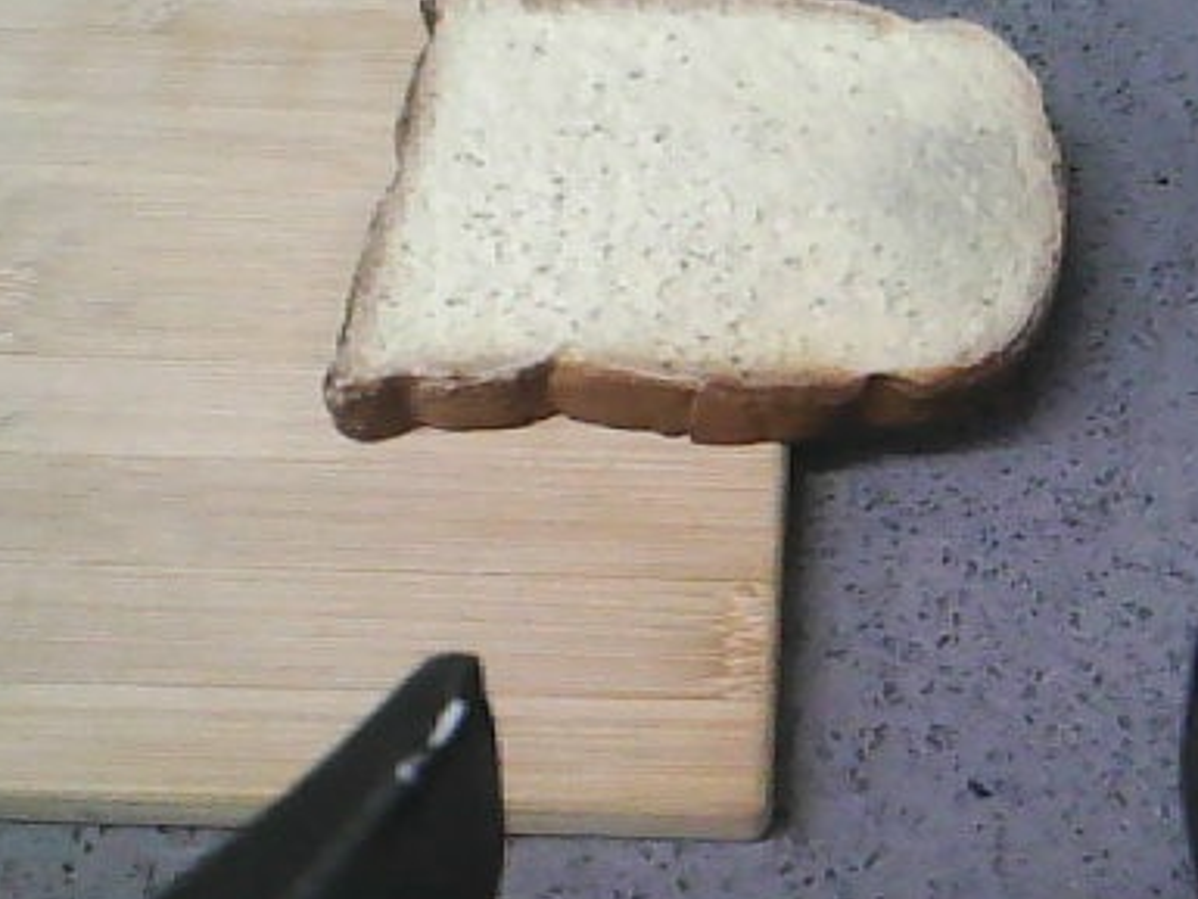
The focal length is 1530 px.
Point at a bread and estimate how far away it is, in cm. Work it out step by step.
Location: (726, 219)
Opposite edges: (376, 211), (1064, 217)
Span in pixels = sqrt((1064 - 376)**2 + (217 - 211)**2) = 688 px
Real span ~ 13.8 cm
Distance from the camera = focal length * real span / span in pixels = 1530 * 13.8 / 688 = 30.7 cm
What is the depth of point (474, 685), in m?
0.106
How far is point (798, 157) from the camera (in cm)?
31.7
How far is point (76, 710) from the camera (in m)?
0.263
